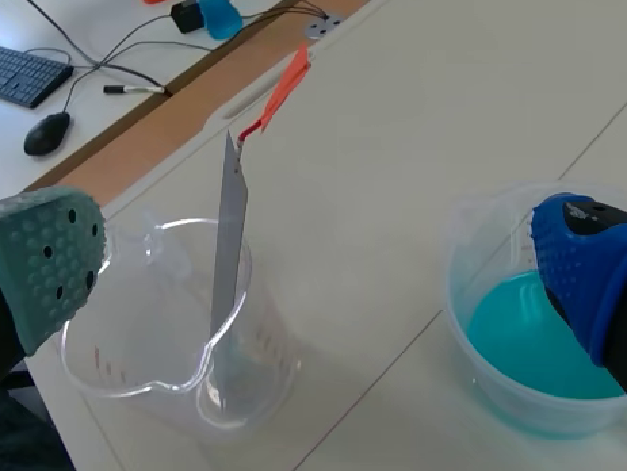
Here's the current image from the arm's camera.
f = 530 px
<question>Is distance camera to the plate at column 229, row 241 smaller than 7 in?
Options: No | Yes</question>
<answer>No</answer>
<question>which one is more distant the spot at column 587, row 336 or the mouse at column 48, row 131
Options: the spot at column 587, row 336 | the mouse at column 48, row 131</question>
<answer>the mouse at column 48, row 131</answer>
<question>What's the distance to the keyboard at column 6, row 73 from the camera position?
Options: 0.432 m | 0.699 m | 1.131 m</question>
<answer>1.131 m</answer>
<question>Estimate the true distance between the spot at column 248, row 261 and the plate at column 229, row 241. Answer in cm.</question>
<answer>1.5 cm</answer>
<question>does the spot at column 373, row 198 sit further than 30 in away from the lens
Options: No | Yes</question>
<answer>No</answer>
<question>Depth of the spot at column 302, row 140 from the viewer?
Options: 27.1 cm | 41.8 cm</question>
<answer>41.8 cm</answer>
